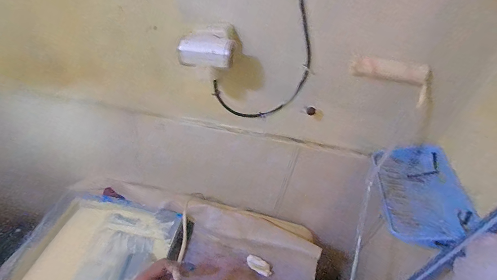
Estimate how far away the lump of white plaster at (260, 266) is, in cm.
63.7
